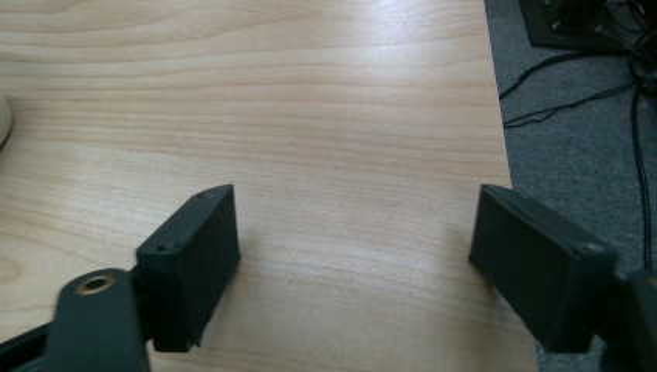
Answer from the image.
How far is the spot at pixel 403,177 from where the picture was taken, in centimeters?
Close to 11.8 cm.
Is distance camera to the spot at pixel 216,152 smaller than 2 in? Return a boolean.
False
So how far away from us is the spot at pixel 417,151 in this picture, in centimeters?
The spot at pixel 417,151 sits about 12.3 cm away.
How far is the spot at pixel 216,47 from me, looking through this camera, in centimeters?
About 15.1 cm from the camera.
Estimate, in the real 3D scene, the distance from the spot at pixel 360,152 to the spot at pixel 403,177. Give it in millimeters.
~18 mm
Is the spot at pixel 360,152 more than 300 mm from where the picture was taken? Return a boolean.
False
